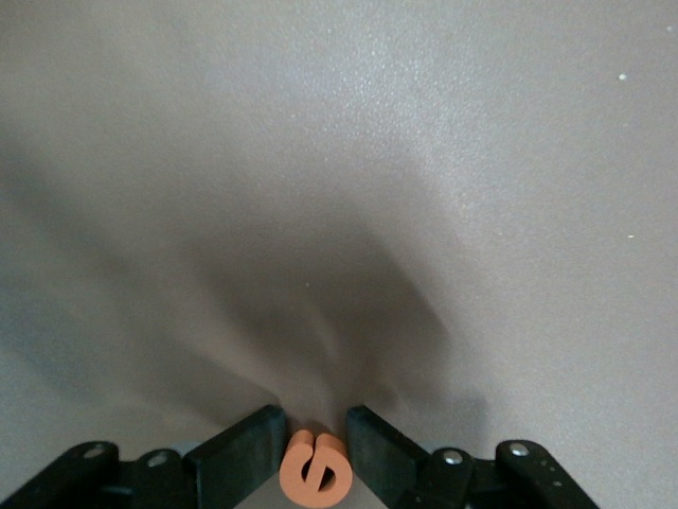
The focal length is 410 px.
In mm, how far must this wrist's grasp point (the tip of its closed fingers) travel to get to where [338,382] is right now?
33

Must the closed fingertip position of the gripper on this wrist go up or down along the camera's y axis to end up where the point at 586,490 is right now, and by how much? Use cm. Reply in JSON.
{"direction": "down", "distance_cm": 2.1}

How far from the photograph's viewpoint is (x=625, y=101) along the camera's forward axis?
0.396 feet

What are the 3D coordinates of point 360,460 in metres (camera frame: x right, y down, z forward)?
(0.005, 0.055, 0.111)

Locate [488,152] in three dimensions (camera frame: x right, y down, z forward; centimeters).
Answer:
(4.4, -3.2, 12.4)

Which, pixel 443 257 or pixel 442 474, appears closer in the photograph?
pixel 442 474

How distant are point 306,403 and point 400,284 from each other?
0.172 ft

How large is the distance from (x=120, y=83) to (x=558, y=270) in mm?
147

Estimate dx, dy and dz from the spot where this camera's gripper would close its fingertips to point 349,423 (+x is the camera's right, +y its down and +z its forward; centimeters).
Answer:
(1.3, -0.7, -2.6)

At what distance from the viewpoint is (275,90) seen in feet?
0.398

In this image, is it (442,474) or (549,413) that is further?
(549,413)

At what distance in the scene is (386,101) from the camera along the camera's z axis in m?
0.122

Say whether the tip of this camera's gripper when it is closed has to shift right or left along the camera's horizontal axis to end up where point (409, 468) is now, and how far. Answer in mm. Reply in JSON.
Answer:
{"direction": "right", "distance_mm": 28}

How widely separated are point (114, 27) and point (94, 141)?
0.110ft

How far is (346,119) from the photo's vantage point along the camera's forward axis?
123mm

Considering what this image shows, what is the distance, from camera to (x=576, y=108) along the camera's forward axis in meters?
0.121

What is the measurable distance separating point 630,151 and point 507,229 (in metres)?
0.043

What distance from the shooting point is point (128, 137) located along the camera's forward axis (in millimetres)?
124

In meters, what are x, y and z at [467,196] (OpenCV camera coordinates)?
(0.039, -0.019, 0.127)

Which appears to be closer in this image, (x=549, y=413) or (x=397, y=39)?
(x=397, y=39)

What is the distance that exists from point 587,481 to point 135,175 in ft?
0.611

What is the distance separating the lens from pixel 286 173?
0.413ft

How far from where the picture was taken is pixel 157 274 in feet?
0.435

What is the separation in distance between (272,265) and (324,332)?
0.091 feet

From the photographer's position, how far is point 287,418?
14.2 cm
